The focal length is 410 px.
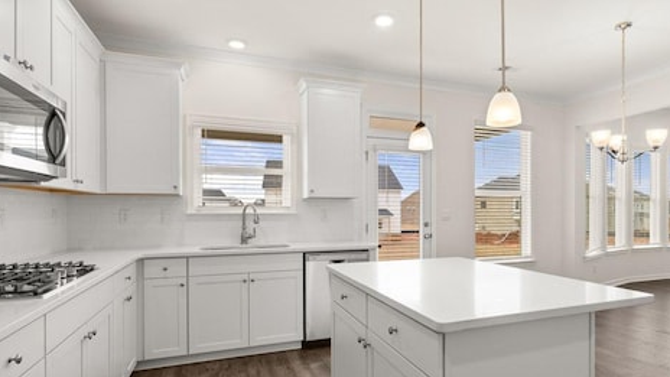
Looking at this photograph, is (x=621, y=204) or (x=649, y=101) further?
(x=621, y=204)

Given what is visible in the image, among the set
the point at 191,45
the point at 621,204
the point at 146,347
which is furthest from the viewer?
the point at 621,204

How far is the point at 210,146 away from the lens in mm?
4162

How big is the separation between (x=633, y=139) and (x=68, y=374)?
7833mm

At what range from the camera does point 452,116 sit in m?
5.01

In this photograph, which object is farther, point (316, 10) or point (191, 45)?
point (191, 45)

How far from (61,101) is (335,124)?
2346 millimetres

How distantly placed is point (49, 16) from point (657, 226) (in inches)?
330

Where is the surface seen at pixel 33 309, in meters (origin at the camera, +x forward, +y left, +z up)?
(1.47, 1.00, -0.41)

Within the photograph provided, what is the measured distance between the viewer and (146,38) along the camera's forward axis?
396 centimetres

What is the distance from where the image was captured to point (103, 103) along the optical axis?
3.54 meters

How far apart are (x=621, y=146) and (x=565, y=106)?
2.04 meters

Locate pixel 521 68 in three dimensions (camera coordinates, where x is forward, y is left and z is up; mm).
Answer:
(4485, -2114, 1343)

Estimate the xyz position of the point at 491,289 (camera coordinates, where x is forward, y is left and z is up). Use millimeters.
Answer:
(1637, -661, -425)

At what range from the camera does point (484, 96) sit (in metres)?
5.14

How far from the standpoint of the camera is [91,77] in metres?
3.34

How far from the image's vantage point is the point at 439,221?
190 inches

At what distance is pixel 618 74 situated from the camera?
454 centimetres

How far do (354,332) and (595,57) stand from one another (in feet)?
12.9

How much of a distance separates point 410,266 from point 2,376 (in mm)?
1789

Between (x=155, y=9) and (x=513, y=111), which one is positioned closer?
(x=513, y=111)

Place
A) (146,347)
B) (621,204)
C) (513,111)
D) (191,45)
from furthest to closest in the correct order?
(621,204) > (191,45) > (146,347) > (513,111)

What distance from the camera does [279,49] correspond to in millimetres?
4120
